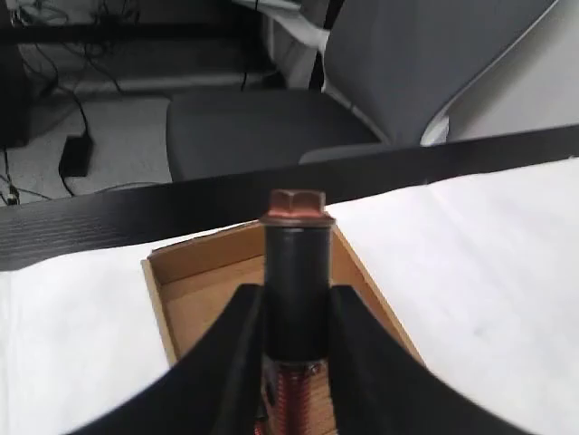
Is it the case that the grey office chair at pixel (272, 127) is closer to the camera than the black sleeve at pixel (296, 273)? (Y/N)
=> N.
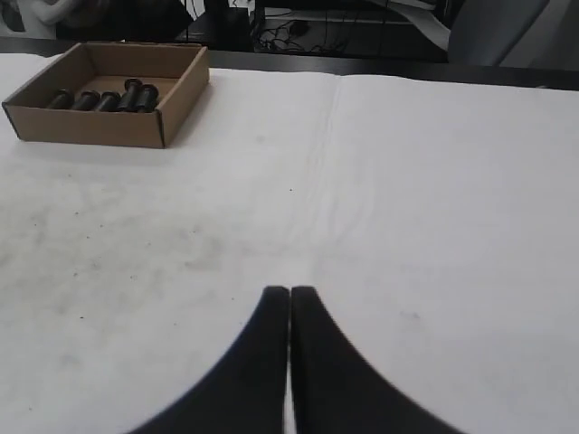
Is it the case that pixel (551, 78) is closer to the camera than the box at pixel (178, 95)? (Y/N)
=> N.
